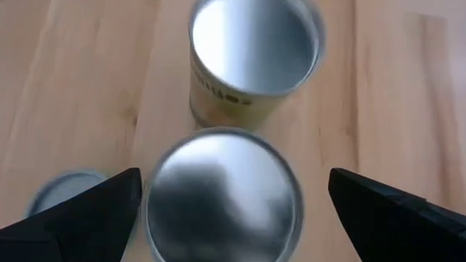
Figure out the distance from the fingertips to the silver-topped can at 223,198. roughly 12 mm
